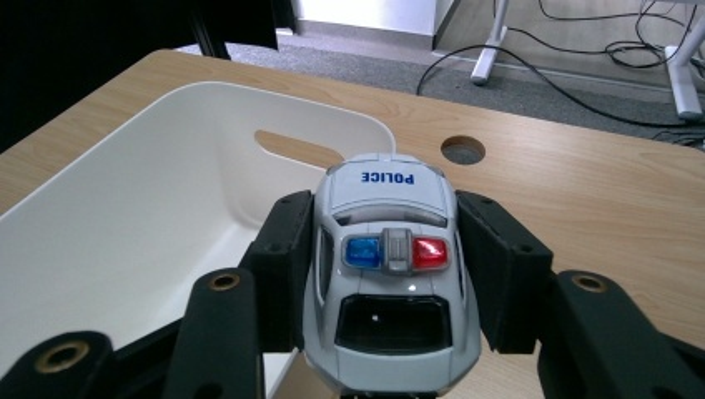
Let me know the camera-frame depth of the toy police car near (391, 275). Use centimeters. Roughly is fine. Roughly 8 cm.
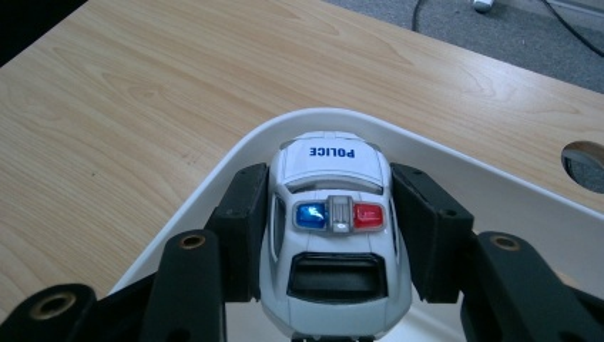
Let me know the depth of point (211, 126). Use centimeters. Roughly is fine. Roughly 28 cm.
